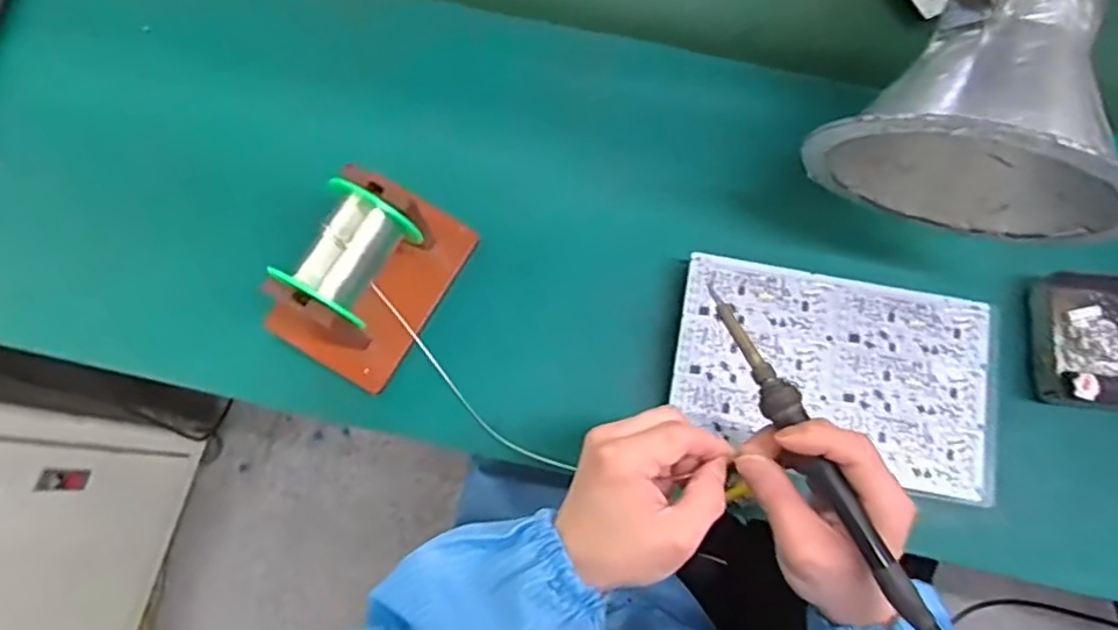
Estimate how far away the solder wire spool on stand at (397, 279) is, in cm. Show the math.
Edge pixels: (415, 195), (310, 358)
Physical size ≈ 12.9 cm
Size in the image = √((415 - 310)² + (358 - 195)²) = 194 px
Focal length ≈ 680 px
Distance from the camera = focal length · physical size / size in the image = 680 · 12.9 / 194 = 45.2 cm
